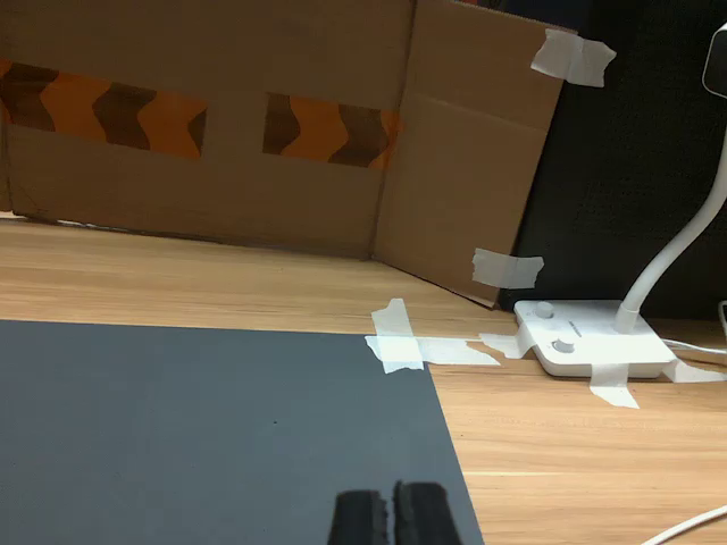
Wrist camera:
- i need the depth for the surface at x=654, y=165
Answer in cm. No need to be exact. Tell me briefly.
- About 52 cm from the camera.
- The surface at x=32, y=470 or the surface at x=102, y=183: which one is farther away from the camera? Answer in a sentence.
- The surface at x=102, y=183 is farther.
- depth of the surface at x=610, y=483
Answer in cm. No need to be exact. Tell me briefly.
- 43 cm.
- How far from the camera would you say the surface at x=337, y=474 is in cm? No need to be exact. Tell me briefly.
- Estimated at 40 cm.
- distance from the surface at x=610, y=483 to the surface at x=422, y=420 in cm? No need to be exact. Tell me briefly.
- Roughly 12 cm.
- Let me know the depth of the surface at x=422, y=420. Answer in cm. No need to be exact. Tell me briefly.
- Maybe 45 cm.
